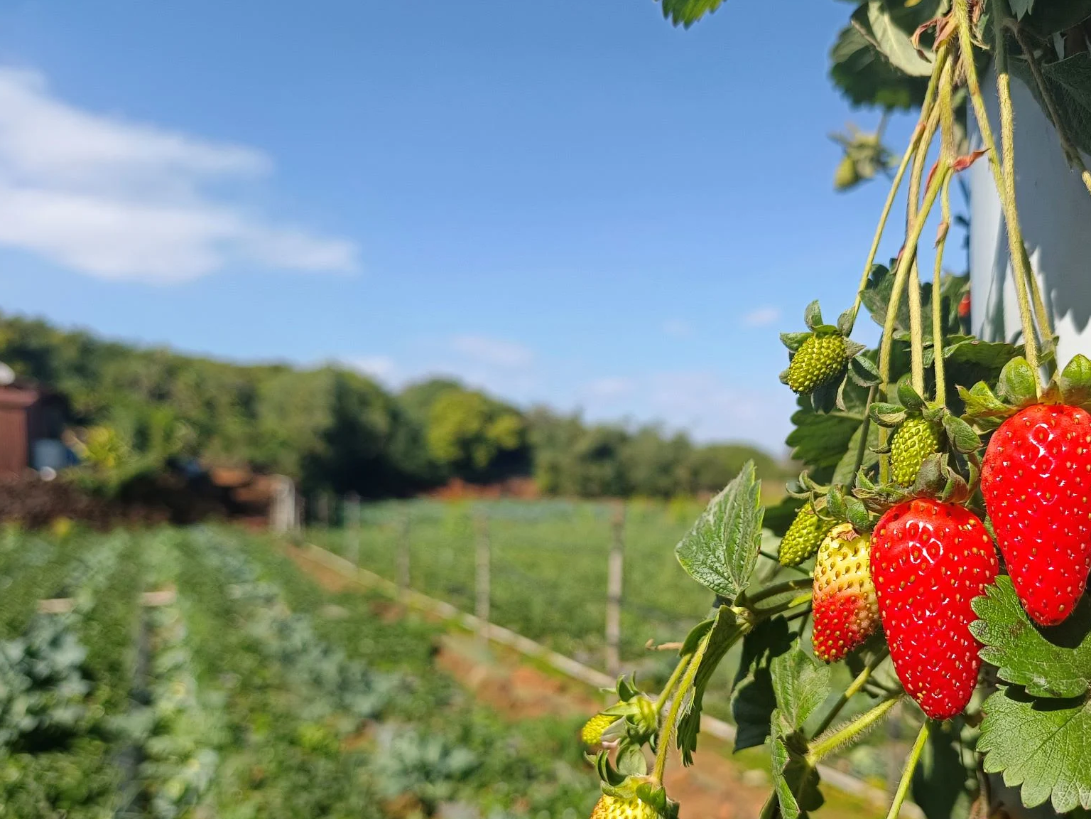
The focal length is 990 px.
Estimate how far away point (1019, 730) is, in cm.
19.8
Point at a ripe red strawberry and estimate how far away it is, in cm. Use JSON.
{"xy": [931, 597], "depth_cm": 20.0}
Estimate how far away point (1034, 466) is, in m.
0.193
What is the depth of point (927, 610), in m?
0.201
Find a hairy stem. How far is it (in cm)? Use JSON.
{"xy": [1084, 171], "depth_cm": 21.4}
